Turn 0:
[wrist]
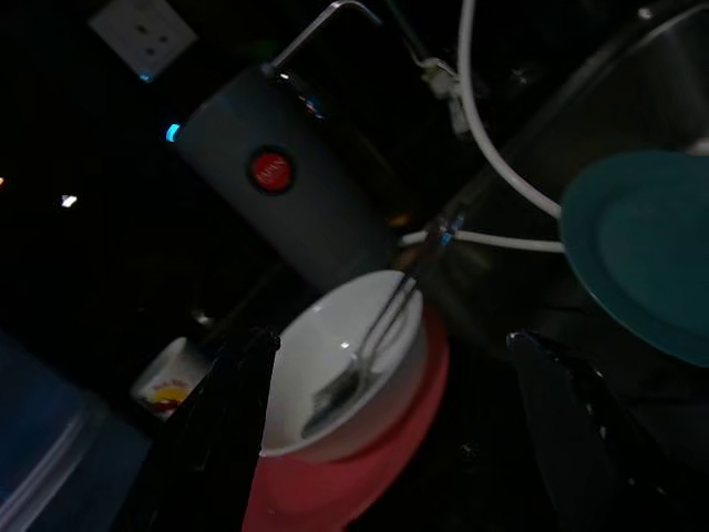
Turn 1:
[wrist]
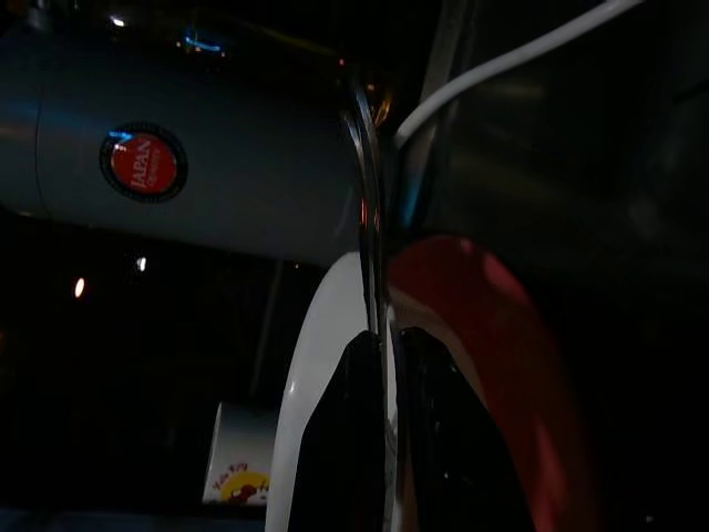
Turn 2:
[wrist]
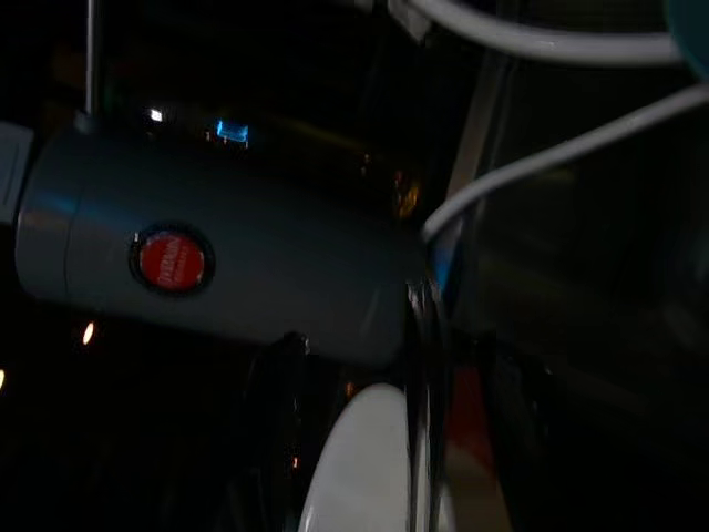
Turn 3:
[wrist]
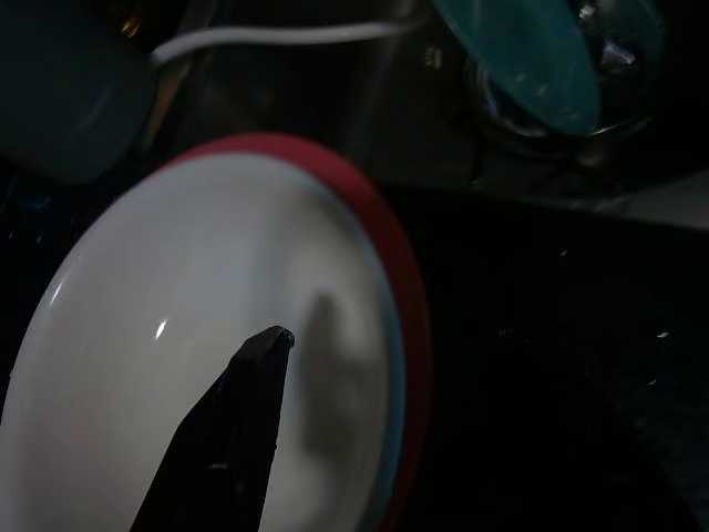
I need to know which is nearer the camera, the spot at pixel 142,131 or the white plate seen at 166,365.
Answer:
the white plate seen at 166,365
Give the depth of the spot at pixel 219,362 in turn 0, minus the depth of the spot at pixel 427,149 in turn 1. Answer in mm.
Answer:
-255 mm
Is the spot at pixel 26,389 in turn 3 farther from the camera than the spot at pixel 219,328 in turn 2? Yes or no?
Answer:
no
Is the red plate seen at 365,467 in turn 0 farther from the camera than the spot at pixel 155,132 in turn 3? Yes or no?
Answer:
no
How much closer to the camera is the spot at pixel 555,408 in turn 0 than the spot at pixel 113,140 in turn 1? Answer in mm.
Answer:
180 mm
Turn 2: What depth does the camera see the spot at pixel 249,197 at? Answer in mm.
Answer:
288 mm
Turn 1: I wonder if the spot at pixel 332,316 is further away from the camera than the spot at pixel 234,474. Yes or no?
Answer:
no
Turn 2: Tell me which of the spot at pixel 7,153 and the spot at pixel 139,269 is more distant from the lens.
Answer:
the spot at pixel 7,153
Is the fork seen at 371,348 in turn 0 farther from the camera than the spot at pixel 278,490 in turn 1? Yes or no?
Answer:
yes
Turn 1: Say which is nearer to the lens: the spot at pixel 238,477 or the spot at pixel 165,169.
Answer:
the spot at pixel 165,169
